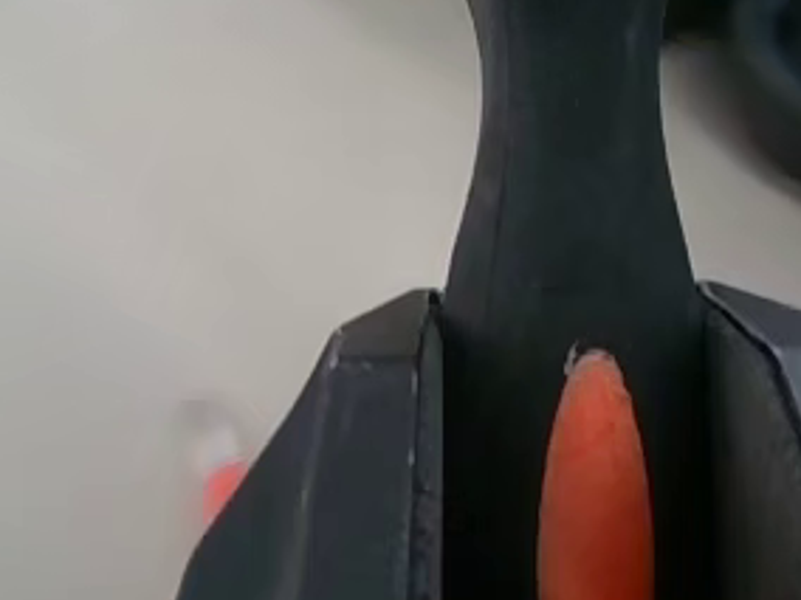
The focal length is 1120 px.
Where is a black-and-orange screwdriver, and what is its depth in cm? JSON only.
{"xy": [576, 559], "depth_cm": 7.8}
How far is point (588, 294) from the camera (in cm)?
8.2
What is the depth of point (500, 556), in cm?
8.0
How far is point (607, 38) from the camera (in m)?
0.088
